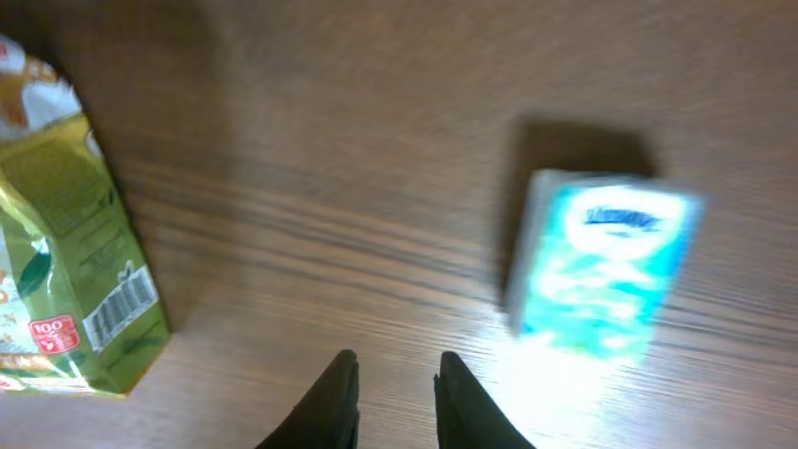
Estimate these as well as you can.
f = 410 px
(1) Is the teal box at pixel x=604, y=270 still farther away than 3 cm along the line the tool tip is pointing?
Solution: Yes
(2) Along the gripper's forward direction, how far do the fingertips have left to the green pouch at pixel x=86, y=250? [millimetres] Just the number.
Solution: 58
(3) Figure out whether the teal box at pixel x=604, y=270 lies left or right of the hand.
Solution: right
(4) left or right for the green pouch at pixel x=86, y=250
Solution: left
